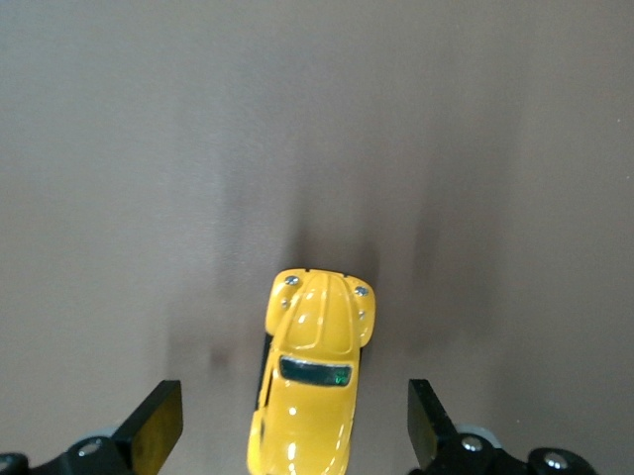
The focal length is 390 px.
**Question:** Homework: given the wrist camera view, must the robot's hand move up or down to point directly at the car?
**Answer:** up

